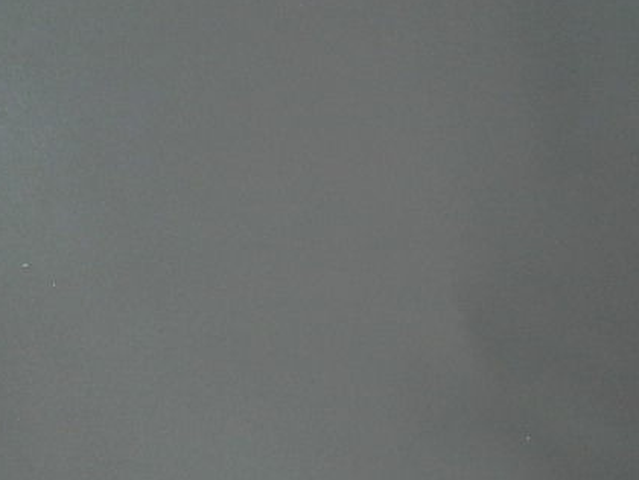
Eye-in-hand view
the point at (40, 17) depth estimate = 39.3 centimeters.
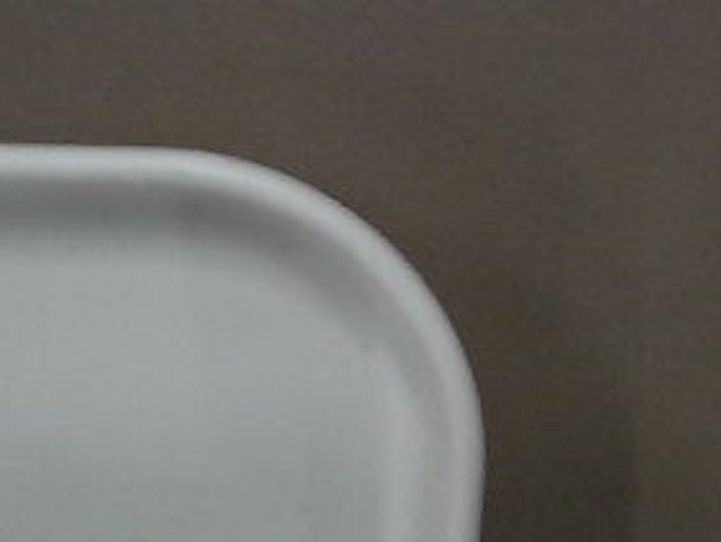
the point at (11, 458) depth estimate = 13.9 centimeters.
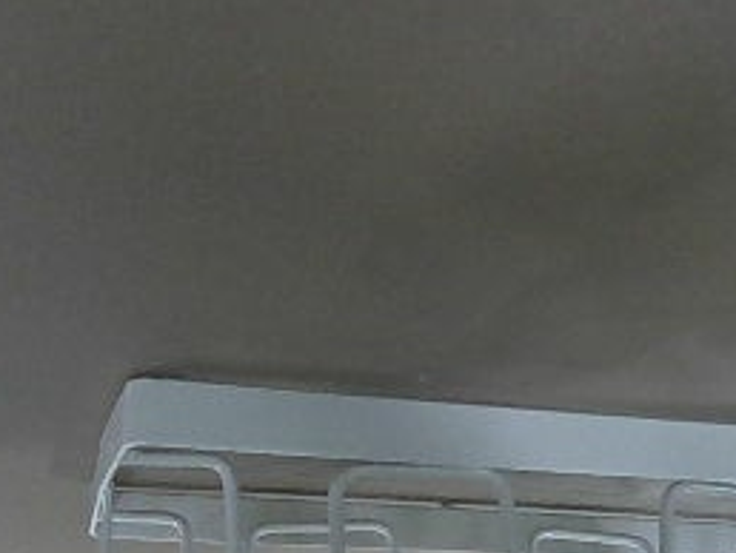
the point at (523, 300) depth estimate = 22.9 centimeters.
